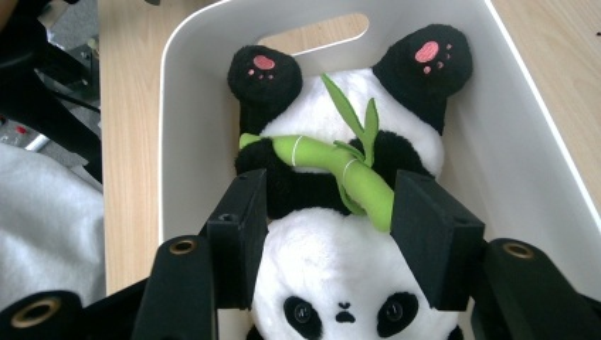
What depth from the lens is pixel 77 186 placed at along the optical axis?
0.411 metres

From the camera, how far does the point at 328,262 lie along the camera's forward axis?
0.509 feet

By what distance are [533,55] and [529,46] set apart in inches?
0.46

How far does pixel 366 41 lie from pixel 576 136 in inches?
7.93

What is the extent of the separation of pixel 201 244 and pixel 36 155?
1.583 ft

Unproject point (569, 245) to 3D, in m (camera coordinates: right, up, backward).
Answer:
(0.122, -0.034, -0.138)

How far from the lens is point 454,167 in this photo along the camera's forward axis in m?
0.232

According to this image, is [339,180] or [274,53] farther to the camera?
[274,53]

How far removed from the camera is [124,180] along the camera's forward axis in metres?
0.341

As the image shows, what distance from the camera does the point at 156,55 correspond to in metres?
0.386

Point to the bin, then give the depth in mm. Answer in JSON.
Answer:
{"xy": [192, 106], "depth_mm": 205}

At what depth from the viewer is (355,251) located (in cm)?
15.5

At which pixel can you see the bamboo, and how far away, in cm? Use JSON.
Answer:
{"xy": [319, 152], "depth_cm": 17.8}

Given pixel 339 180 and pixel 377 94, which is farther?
pixel 377 94

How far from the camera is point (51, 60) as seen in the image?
3.822ft

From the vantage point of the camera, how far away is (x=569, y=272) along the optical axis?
0.144 meters

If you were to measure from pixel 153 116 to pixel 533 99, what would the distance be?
0.356 metres

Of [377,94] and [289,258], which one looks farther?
[377,94]

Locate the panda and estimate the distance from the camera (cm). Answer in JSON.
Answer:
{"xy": [333, 261], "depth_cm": 15.4}

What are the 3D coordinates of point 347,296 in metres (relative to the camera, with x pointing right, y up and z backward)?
(0.024, -0.063, -0.152)
